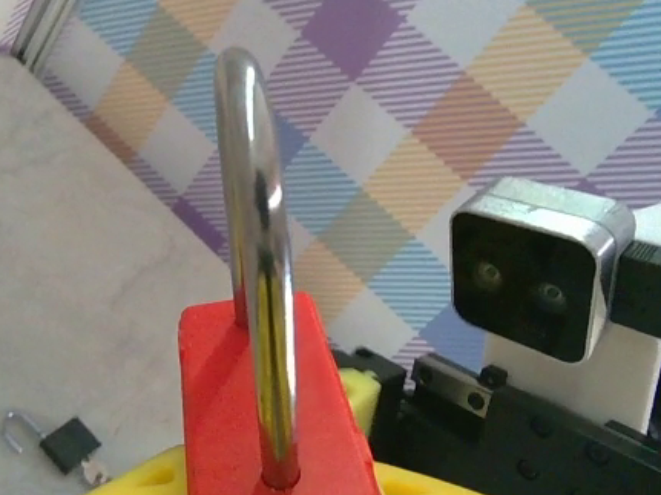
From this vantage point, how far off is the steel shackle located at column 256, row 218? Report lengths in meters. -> 0.057
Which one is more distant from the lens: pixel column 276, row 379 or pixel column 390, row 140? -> pixel column 390, row 140
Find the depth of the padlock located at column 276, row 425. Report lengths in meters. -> 0.061
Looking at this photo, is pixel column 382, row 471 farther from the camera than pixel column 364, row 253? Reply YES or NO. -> NO.
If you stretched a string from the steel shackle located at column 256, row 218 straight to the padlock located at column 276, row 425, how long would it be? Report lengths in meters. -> 0.021
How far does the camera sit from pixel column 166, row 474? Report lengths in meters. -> 0.076
